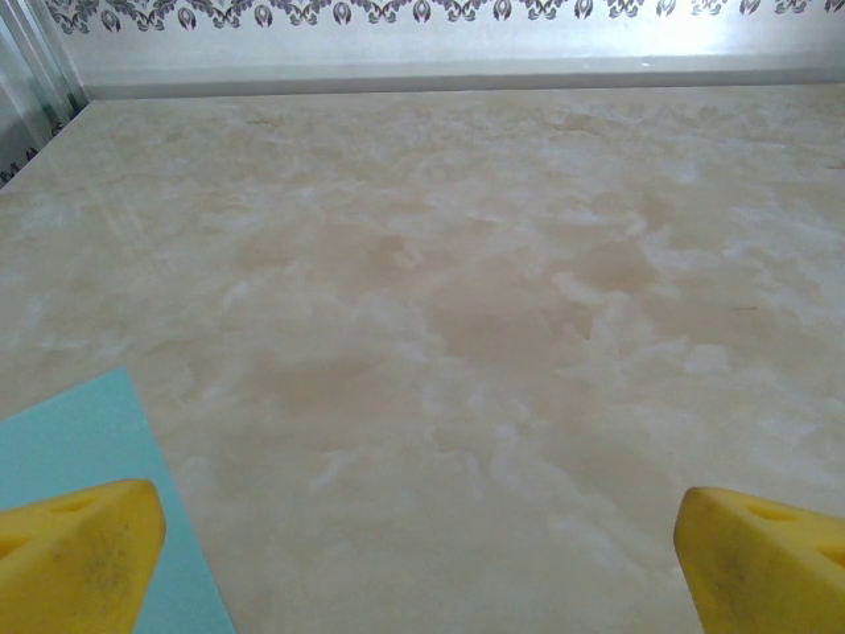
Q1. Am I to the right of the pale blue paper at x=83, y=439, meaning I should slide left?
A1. yes

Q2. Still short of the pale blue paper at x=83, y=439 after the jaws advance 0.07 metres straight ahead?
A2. yes

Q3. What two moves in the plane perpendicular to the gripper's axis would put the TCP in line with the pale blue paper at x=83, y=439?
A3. 0.125 metres to the left; 0.052 metres down

